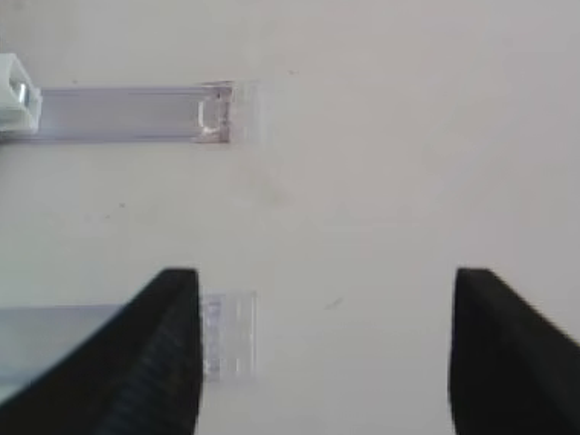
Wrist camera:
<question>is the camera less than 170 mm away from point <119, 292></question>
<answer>No</answer>
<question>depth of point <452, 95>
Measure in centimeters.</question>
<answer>41.2 cm</answer>
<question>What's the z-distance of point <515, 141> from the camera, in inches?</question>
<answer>15.6 in</answer>
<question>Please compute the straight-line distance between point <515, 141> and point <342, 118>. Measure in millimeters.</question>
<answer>95 mm</answer>
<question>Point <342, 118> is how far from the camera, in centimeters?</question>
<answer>40.5 cm</answer>
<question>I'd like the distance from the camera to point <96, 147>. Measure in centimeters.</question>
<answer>39.7 cm</answer>
